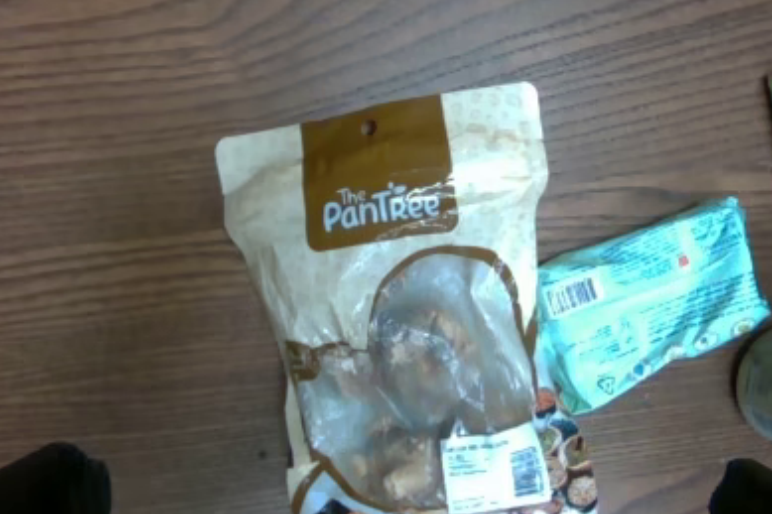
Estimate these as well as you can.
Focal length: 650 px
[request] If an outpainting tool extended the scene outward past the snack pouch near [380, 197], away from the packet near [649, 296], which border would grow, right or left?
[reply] left
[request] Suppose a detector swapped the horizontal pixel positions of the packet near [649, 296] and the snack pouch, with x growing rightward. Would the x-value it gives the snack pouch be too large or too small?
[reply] too large
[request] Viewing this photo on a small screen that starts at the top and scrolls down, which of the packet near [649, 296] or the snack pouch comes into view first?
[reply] the snack pouch
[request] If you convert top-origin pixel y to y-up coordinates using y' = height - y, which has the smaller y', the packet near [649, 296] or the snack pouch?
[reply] the packet
